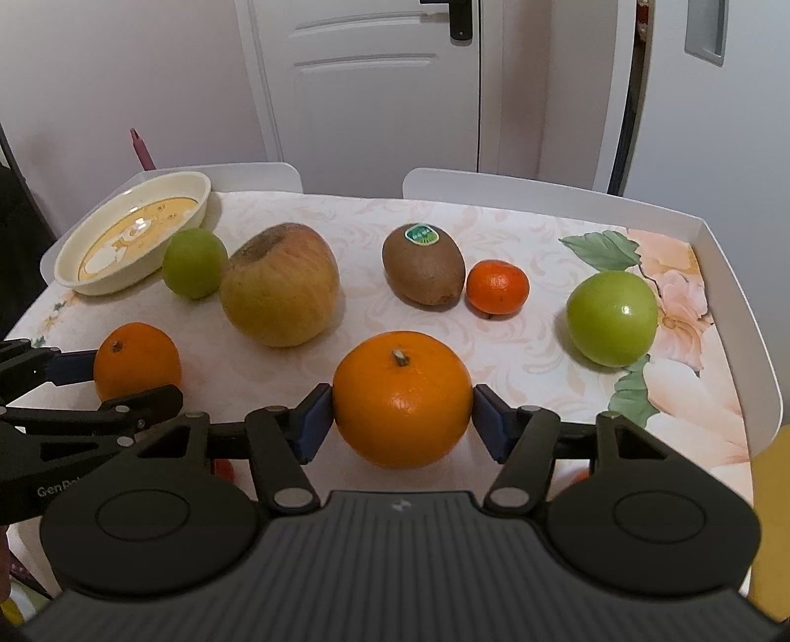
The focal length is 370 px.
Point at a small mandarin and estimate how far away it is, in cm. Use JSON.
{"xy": [497, 287], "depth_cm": 20.9}
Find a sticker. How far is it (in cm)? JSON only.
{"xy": [422, 235], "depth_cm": 22.8}
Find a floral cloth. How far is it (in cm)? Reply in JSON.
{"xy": [361, 221], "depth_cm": 30.7}
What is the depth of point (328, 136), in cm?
121.6
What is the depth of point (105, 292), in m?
0.25
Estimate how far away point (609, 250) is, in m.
0.26
